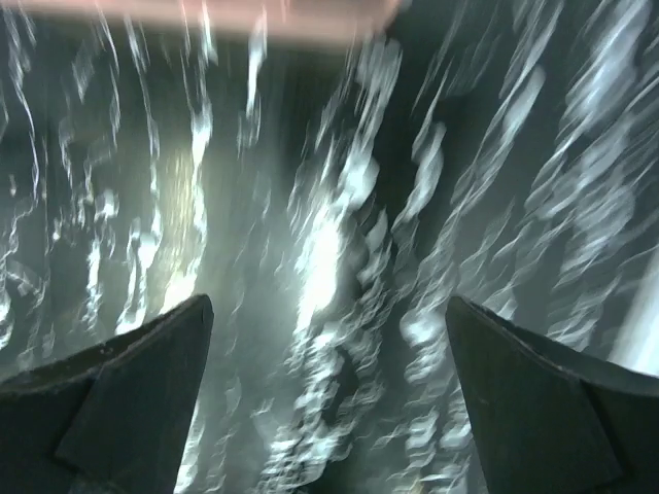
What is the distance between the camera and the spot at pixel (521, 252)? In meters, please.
0.330 meters

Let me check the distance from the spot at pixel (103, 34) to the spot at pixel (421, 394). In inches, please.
15.6 inches

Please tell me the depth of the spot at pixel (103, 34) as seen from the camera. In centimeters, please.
30.0 centimeters

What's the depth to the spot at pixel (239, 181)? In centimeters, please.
32.5 centimeters

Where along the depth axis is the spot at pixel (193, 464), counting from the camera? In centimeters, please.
40.3 centimeters

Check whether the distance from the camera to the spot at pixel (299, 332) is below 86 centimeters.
Yes

